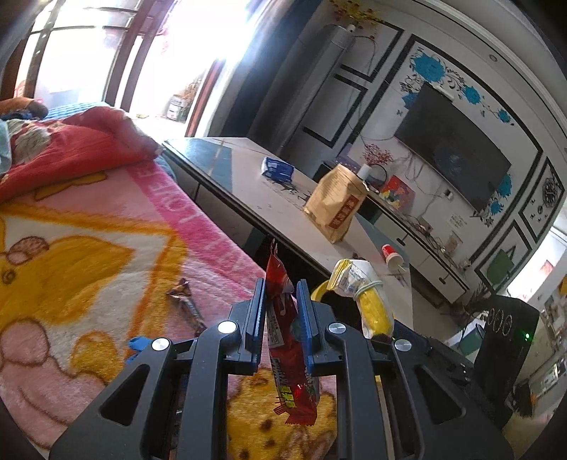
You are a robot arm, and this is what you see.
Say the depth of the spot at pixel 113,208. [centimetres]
Approx. 26.9 centimetres
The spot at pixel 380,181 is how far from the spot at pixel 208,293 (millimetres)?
Approx. 2216 millimetres
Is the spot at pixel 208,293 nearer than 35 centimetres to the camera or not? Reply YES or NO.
YES
